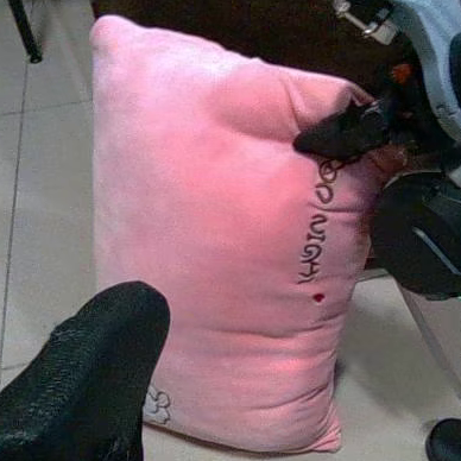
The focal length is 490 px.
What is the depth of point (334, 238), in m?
0.359
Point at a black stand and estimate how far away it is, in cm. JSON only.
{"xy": [25, 24], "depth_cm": 100.3}
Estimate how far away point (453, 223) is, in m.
0.286
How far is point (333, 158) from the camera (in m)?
0.333
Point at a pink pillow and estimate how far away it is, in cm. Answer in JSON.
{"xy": [228, 220], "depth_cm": 35.2}
